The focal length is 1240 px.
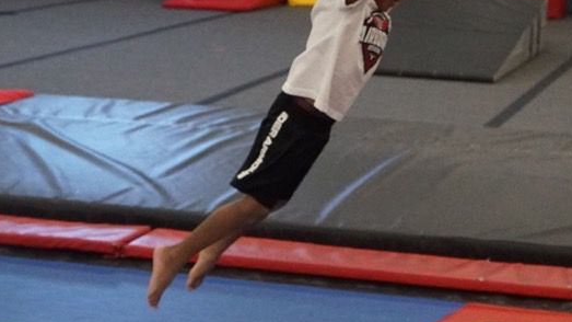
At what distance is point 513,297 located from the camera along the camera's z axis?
11.5ft

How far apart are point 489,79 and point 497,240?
4.44 meters

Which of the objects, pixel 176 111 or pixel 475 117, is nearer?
pixel 176 111

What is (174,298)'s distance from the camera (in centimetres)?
360

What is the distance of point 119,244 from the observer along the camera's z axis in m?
3.93

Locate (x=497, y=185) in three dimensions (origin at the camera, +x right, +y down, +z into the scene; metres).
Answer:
(0.73, 0.09, 4.28)

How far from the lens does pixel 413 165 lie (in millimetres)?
4547

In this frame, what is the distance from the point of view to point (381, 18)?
3156mm

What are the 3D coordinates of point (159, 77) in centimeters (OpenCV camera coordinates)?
(-81, -54, 809)

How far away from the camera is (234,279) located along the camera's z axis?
3.78 meters

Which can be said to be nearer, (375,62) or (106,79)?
(375,62)

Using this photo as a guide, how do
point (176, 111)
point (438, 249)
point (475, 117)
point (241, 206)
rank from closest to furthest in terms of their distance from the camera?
point (241, 206) < point (438, 249) < point (176, 111) < point (475, 117)

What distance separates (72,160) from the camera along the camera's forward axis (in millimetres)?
4743

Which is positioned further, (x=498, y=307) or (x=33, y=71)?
(x=33, y=71)

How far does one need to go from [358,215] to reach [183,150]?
109 cm

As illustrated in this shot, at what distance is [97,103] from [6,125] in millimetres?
651

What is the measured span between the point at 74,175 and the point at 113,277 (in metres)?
0.81

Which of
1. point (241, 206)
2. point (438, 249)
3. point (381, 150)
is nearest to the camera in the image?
point (241, 206)

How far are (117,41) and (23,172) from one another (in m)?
5.30

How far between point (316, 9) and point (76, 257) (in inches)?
50.2

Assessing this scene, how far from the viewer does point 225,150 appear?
15.9ft

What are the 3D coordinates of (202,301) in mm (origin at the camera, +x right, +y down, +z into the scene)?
(-235, 400, 3578)

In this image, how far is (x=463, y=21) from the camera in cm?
904
